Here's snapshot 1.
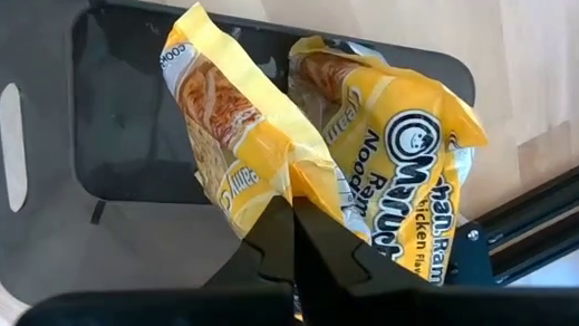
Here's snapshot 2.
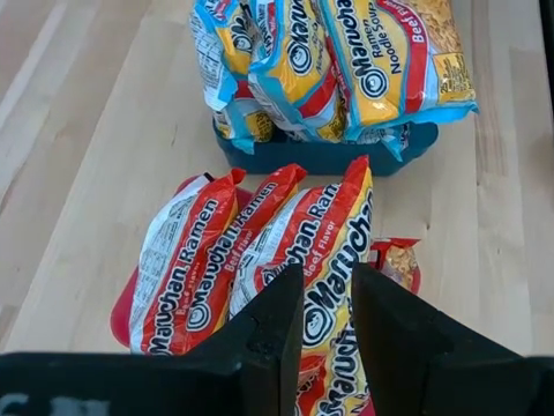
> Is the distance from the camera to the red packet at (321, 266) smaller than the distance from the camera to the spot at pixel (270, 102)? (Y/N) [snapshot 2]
Y.
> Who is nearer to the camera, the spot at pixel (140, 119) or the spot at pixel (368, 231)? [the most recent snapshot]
spot at pixel (368, 231)
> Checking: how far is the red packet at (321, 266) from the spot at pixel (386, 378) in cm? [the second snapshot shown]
11.0
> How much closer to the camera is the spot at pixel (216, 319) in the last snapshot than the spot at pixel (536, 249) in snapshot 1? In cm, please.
15.1
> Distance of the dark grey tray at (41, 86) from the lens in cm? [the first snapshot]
18.8
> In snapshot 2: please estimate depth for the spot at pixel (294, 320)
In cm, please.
7.3
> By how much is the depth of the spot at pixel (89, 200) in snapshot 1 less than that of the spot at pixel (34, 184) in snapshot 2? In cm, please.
11.2
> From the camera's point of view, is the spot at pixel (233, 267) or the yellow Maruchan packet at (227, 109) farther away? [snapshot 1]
yellow Maruchan packet at (227, 109)
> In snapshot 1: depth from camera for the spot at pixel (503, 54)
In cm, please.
25.8
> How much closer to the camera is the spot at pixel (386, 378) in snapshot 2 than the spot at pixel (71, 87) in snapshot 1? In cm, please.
11.7
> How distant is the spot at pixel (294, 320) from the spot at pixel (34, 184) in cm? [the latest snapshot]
34.4
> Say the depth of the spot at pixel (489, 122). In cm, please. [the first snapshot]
28.3
